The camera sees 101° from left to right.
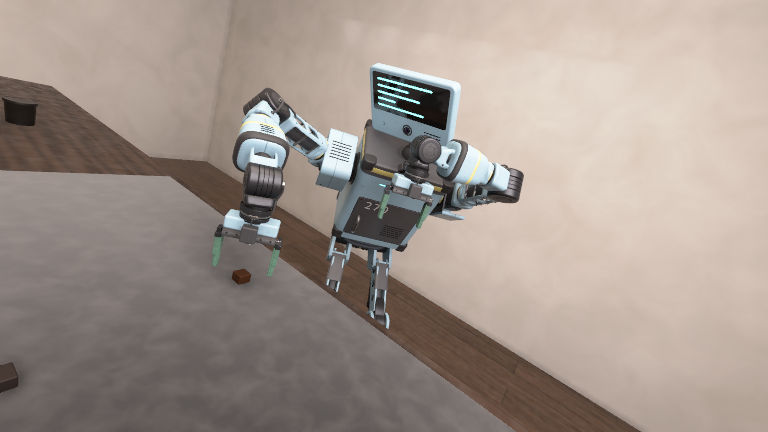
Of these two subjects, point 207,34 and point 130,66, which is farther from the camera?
point 207,34

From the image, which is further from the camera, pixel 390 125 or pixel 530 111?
pixel 530 111

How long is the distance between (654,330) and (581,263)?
0.53 metres

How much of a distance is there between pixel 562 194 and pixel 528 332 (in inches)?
39.74

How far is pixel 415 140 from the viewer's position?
86.4 centimetres

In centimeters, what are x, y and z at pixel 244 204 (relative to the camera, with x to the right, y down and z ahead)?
(-29.8, -2.5, 68.2)

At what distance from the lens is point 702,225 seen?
1781 mm

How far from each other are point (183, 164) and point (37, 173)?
341.5cm

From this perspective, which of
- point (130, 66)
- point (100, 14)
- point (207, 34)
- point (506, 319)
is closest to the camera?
point (506, 319)

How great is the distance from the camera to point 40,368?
1.408 feet

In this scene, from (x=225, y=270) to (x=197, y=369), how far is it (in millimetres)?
303

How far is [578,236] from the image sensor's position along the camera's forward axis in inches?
82.71

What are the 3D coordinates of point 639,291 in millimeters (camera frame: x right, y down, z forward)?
(1558, 460, 1949)

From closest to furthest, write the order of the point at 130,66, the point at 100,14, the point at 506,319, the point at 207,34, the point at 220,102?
the point at 506,319 < the point at 100,14 < the point at 130,66 < the point at 207,34 < the point at 220,102

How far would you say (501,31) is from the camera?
227.0 cm

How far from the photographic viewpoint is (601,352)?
207.5 centimetres

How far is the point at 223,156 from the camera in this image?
4157 millimetres

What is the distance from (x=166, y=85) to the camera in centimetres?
364.7

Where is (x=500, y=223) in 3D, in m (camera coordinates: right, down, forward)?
(0.860, 0.055, 2.359)

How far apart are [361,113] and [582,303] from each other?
2.31 meters

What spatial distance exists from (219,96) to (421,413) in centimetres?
458.1

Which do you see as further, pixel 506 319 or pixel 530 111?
pixel 506 319

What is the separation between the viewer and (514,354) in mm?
2347
